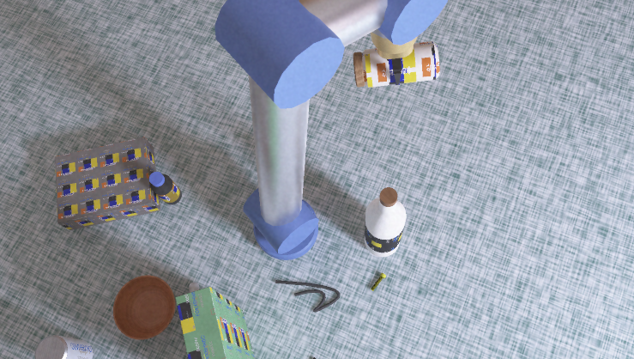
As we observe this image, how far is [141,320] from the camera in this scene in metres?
1.227

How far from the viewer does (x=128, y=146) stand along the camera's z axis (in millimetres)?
1312

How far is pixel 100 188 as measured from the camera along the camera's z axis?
4.199 feet

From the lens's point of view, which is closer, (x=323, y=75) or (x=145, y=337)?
(x=323, y=75)

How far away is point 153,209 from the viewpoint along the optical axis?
4.255 ft

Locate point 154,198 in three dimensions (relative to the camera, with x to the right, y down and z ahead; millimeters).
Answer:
(-366, 44, 1290)

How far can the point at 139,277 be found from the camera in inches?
47.79

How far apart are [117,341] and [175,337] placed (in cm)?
12.8

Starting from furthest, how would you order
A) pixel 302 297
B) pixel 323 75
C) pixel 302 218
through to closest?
pixel 302 297 > pixel 302 218 > pixel 323 75

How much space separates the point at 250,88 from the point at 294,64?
127mm

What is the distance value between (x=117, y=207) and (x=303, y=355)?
1.695 feet

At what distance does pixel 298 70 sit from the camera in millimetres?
652

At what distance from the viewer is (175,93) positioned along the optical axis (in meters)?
1.422

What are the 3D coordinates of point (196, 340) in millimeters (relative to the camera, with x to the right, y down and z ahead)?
(-196, 260, 923)

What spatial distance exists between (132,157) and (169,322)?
38.4cm

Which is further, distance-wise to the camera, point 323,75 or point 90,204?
point 90,204

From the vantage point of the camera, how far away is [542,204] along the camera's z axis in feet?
4.138

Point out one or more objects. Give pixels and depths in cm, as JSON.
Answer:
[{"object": "jar", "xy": [382, 69], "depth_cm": 96.6}, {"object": "box", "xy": [105, 184], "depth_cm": 128.3}, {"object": "bottle", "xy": [165, 188], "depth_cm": 124.0}]
